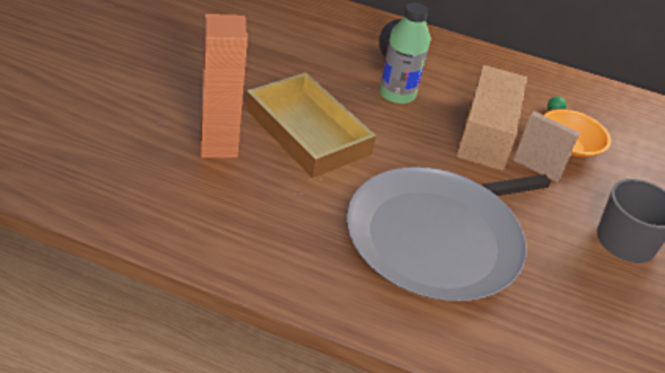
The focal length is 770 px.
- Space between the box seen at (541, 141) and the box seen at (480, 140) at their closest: 1.0 cm
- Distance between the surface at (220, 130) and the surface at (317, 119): 15.4 cm
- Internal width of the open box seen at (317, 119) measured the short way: 8.5 cm
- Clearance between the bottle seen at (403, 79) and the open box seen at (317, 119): 9.5 cm
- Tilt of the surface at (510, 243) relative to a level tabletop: 27 deg
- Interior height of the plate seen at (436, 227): 1.5 cm
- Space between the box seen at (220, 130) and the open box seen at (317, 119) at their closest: 3.6 cm
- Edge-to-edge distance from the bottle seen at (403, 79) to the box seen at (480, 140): 7.8 cm
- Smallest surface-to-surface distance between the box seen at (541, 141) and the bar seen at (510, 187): 0.9 cm
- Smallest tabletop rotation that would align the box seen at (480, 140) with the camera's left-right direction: 73 deg
